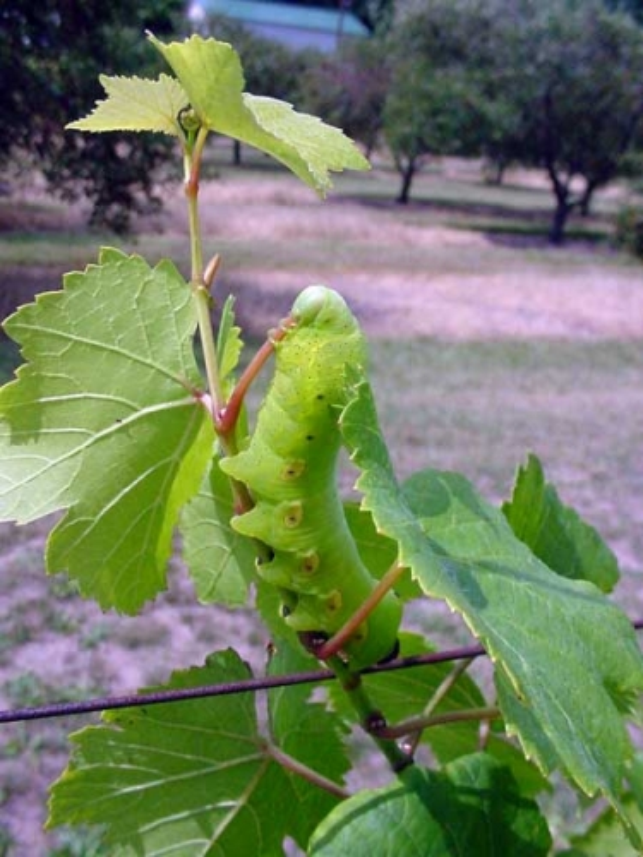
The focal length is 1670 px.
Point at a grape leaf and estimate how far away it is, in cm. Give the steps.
Pixel: (258, 113)
Edges: (151, 38), (367, 168)
Size in pixels = sqrt((367 - 151)**2 + (168 - 38)**2) = 252 px
Physical size ~ 4.8 cm
Depth = focal length * physical size / size in pixels = 1670 * 4.8 / 252 = 31.8 cm
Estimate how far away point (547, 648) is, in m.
0.306
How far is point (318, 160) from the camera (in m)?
0.324
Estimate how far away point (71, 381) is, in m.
0.339
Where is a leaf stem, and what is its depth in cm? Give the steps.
Pixel: (198, 266)
Edges: (191, 136), (215, 413)
Size in pixels = sqrt((215 - 191)**2 + (413 - 136)**2) = 278 px
Physical size ~ 5.5 cm
Depth = focal length * physical size / size in pixels = 1670 * 5.5 / 278 = 33.0 cm
